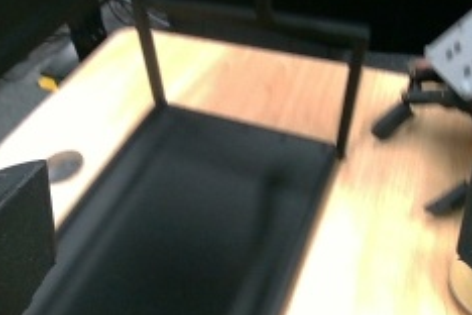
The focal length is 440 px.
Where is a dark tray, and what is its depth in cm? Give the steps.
Location: (184, 241)
Edge pixels: (74, 236), (277, 314)
Apparent span = √((277 − 74)² + (314 − 236)²) = 217 px
Physical span ≈ 17.5 cm
Depth = focal length × physical span / apparent span = 440 × 17.5 / 217 = 35.5 cm
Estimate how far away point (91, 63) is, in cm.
53.6
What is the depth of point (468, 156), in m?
0.39
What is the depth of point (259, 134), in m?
0.43
